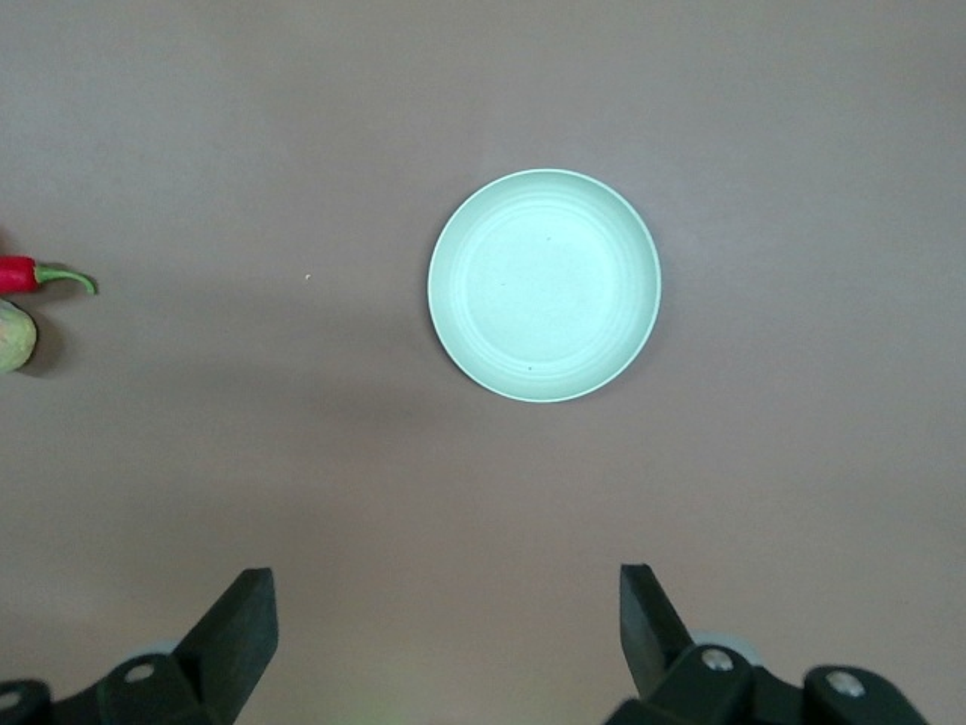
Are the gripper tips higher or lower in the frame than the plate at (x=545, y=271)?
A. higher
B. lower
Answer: B.
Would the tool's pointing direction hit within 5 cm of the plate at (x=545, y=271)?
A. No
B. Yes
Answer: A.
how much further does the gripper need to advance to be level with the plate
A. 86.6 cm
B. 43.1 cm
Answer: B.
